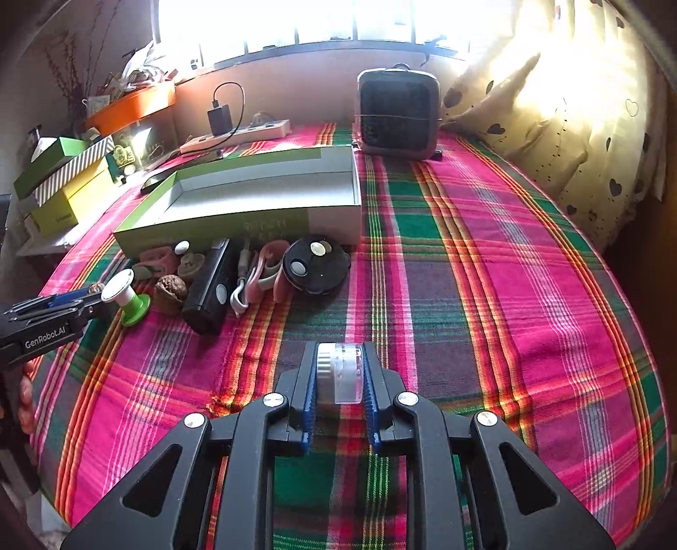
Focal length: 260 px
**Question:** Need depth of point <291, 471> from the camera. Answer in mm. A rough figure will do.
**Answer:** 95 millimeters

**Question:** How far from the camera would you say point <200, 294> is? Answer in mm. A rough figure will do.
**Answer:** 136 millimeters

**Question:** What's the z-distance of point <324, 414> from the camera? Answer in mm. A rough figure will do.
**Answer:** 115 millimeters

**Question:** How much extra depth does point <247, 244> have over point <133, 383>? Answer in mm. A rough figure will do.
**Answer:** 58 millimeters

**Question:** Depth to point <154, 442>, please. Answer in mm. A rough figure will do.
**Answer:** 97 millimeters

